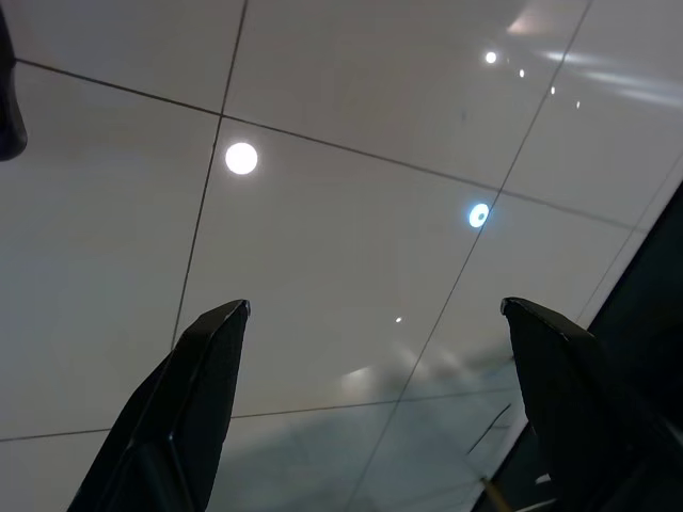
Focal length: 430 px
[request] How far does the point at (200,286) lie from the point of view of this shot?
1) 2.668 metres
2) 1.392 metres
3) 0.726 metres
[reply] 3)
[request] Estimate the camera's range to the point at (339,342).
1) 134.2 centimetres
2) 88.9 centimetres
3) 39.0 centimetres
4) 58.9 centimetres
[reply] 2)
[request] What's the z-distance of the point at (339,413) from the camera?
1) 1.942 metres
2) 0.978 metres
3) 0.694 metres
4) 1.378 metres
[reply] 2)
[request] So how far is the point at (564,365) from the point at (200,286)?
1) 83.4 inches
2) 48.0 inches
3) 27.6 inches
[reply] 3)
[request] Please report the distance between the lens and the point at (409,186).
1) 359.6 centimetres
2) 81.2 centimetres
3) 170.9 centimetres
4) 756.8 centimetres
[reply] 2)
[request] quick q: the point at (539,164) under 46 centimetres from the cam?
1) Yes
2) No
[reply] 2)
